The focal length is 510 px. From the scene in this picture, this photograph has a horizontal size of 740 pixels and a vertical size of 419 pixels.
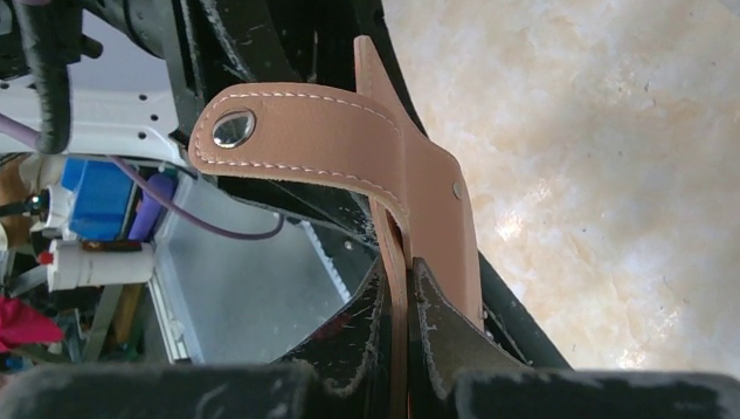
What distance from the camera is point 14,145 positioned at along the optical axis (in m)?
0.45

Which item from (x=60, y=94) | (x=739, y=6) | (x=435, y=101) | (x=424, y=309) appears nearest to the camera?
(x=424, y=309)

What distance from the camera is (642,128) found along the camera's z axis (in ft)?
1.04

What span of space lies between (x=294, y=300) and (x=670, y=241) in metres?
0.44

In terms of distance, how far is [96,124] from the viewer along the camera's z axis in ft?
1.50

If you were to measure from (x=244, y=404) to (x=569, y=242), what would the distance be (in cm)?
35.6

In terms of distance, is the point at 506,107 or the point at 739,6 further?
the point at 506,107

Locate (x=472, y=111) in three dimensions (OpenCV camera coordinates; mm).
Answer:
(89, -84, 429)

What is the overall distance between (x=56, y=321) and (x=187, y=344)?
262.0cm

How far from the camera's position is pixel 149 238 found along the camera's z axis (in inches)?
41.00

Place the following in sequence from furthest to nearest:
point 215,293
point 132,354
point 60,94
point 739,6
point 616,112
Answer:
point 132,354
point 215,293
point 616,112
point 739,6
point 60,94

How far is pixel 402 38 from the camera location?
1.647 ft

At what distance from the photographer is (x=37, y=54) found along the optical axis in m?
0.19

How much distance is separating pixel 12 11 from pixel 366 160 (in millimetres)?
209

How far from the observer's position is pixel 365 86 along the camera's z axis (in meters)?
0.14

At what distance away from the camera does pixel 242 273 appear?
73.5 centimetres

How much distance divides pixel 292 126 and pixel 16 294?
3.10 metres

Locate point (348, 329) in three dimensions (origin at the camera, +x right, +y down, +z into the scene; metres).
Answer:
(-0.004, 0.021, 0.092)

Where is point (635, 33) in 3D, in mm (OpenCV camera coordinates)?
(179, -119, 321)

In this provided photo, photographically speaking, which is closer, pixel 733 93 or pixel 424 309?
pixel 424 309

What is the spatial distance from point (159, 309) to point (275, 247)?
0.44m

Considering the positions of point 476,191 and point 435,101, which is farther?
point 435,101

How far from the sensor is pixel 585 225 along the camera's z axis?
34.6cm
